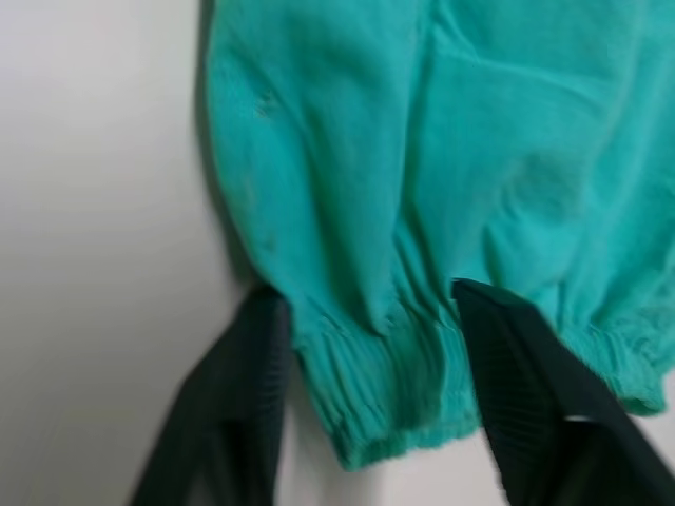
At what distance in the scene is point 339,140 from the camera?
0.082 m

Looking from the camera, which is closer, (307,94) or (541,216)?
(307,94)

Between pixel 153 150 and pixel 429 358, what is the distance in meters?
0.077

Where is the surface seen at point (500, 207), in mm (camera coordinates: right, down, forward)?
(42, -11, 105)

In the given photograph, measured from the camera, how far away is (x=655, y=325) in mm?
144

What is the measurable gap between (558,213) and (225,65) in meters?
0.092

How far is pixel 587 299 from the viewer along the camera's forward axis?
0.444 feet

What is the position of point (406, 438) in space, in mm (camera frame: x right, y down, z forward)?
(17, 46, 101)

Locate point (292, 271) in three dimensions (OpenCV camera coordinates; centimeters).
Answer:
(-0.9, 0.4, 8.8)

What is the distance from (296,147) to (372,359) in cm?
5.1

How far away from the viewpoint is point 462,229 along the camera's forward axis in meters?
0.102

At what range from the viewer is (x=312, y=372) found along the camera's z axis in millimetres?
91

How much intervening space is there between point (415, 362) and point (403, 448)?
0.022 metres

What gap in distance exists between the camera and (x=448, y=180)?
0.320 feet

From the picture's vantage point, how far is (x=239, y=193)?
0.079 m

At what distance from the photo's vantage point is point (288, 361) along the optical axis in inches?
2.95

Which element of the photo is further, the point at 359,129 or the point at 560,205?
the point at 560,205

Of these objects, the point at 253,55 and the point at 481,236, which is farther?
the point at 481,236

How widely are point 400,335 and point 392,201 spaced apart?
0.111ft

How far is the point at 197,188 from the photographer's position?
0.083 m

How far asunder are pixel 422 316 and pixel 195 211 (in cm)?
5.9
